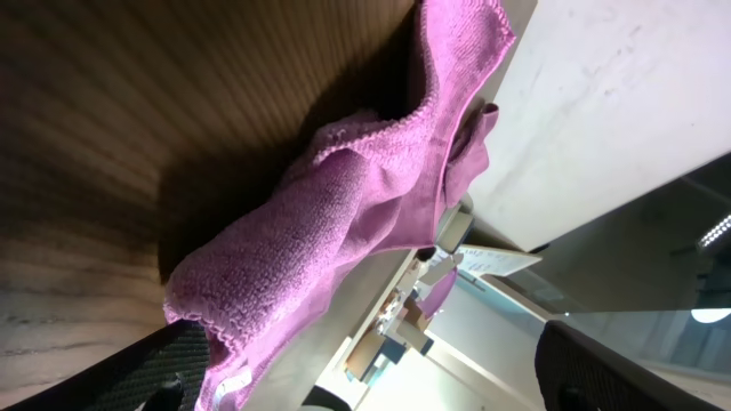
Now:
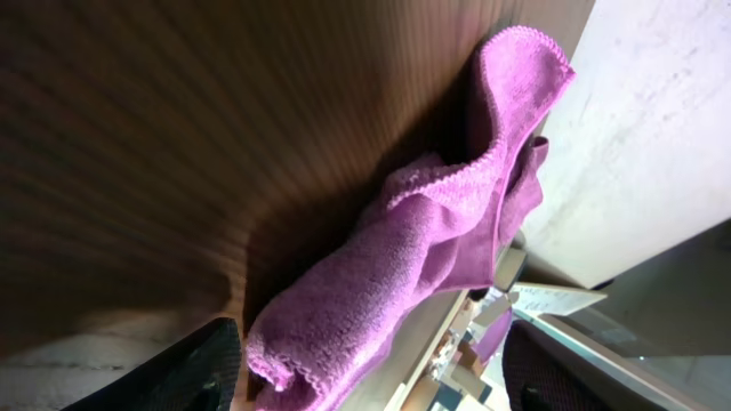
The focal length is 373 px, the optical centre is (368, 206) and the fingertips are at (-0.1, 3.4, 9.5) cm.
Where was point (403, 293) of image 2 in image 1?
[328, 250]
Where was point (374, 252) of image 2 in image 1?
[299, 209]
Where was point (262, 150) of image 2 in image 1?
[154, 88]
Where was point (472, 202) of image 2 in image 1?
[404, 161]
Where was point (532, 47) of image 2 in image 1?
[477, 5]
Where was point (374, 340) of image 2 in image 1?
[294, 297]
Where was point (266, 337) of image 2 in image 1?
[177, 295]
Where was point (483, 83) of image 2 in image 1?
[422, 38]
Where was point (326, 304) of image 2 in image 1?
[243, 261]
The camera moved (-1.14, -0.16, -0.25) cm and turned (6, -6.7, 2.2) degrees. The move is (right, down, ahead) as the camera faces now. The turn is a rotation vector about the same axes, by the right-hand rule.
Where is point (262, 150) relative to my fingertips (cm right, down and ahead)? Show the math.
In image 1: (154, 88)
Lens distortion: small
With the camera's turn undone = (154, 88) rotated by (-6, 6.7, -2.2) degrees = (210, 142)
Disparity in x = 210 − 262 = -52 px
Pixels from centre = 210 − 368 = -158 px
Depth = (focal length × move right − pixels from centre × move ahead) / disparity = (373 × (-1.14) − (-158) × (-0.25)) / (-52) = (-425.22 − 39.5) / (-52) = -464.72 / (-52) = 8.9 cm
Right of the camera = (x − centre x) × depth / focal length = (262 − 368) × 8.9 / 373 = -2.5 cm
Down from the camera = (y − centre y) × depth / focal length = (150 − 206) × 8.9 / 373 = -1.3 cm
From the fingertips = (right, down, depth) − fingertips = (-2.5, -1.3, 8.9) − (-0.1, 3.4, 9.5) = (-2.4, -4.7, -0.6) cm
Would closing now pinch that exact spot? no
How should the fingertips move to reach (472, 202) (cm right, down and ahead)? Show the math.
In image 1: (404, 161)
Lens distortion: small
With the camera's turn undone = (404, 161) rotated by (-6, 6.7, -2.2) degrees = (447, 198)
Disparity in x = 447 − 472 = -25 px
Pixels from centre = 447 − 368 = 79 px
Depth = (focal length × move right − pixels from centre × move ahead) / disparity = (373 × (-1.14) − 79 × (-0.25)) / (-25) = (-425.22 − (-19.75)) / (-25) = -405.47 / (-25) = 16.2 cm
Right of the camera = (x − centre x) × depth / focal length = (472 − 368) × 16.2 / 373 = 4.5 cm
Down from the camera = (y − centre y) × depth / focal length = (202 − 206) × 16.2 / 373 = -0.2 cm
From the fingertips = (right, down, depth) − fingertips = (4.5, -0.2, 16.2) − (-0.1, 3.4, 9.5) = (4.6, -3.6, 6.7) cm
Would closing now pinch that exact spot? no
